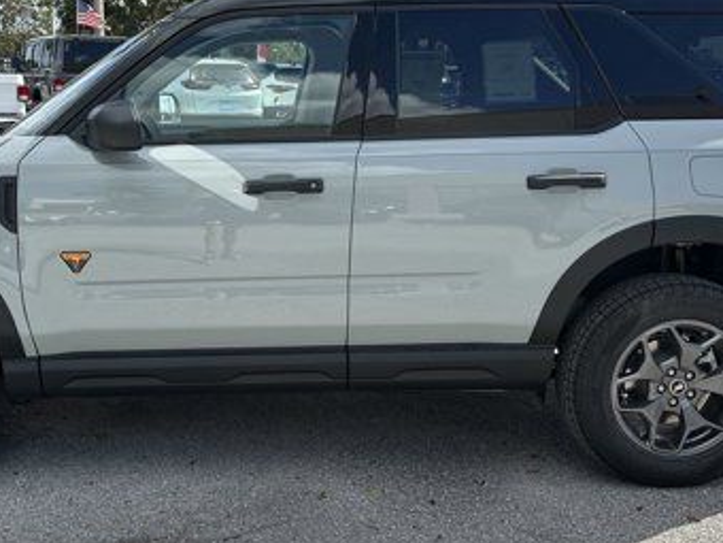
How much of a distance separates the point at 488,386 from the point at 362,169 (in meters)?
0.98

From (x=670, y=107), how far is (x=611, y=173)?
1.19ft

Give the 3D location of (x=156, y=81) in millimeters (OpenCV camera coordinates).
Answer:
(-748, -691, 3726)

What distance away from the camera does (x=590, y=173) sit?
152 inches

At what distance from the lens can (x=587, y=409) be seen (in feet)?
13.2

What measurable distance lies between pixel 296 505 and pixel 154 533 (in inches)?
21.5

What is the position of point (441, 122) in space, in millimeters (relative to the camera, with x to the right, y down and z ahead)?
(288, -544, 3827)

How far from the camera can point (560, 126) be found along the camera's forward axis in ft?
12.8

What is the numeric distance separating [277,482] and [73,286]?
111 centimetres

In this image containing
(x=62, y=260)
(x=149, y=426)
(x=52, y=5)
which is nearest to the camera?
(x=62, y=260)

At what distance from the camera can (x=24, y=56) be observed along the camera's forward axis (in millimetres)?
26234

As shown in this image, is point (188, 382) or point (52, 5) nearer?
point (188, 382)

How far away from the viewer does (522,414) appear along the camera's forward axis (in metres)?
4.96

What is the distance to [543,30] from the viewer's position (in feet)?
12.9

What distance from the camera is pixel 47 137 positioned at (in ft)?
12.0

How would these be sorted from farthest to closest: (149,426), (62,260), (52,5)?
1. (52,5)
2. (149,426)
3. (62,260)

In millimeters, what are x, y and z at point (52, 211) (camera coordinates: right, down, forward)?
(-1088, -208, 3576)

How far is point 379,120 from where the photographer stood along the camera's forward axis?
3785 mm

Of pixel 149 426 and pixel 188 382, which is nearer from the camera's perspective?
pixel 188 382

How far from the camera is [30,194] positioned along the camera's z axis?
11.7ft

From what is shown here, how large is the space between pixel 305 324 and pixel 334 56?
3.25 ft

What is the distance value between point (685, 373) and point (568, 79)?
3.87ft
